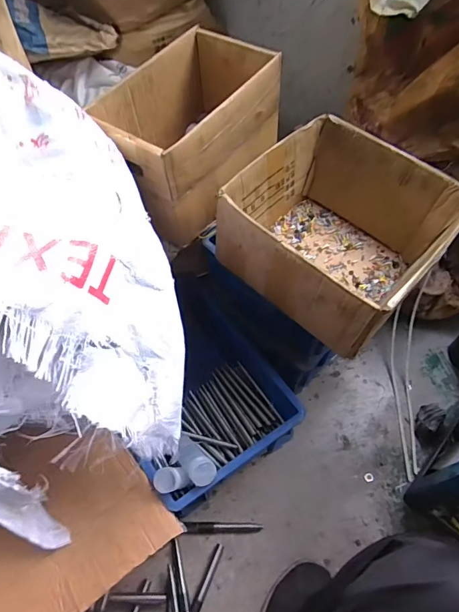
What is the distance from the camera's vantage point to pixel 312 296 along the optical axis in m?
0.595

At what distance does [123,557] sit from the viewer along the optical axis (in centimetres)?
61.6

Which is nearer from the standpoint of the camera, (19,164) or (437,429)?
(19,164)

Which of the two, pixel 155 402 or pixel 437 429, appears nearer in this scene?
pixel 155 402

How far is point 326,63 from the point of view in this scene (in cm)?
121.9

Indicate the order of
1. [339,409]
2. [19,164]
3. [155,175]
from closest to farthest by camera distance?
1. [19,164]
2. [155,175]
3. [339,409]

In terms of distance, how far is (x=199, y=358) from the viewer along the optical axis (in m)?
0.911

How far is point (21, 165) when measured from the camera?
22.36 inches

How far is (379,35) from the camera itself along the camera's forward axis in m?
0.909

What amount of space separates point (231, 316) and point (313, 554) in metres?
0.485

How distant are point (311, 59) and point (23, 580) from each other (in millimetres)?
1391

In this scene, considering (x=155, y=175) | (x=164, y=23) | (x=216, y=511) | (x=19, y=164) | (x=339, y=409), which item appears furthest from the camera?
(x=164, y=23)

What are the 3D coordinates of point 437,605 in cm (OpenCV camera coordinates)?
(15.8, 22.8, 30.3)

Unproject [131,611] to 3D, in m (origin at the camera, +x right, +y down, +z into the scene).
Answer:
(-0.170, 0.532, 0.689)

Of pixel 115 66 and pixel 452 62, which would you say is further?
pixel 115 66

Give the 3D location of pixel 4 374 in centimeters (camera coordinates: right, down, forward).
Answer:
(-31.8, 9.7, 58.1)

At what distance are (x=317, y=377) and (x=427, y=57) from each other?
70.1cm

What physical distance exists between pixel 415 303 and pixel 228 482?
1.869 feet

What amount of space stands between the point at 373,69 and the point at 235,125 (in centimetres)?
52.0

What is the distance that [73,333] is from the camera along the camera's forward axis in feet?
1.691

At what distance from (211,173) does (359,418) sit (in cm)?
59.7

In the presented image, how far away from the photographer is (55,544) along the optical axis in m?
0.618

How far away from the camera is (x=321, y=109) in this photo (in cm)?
129.9
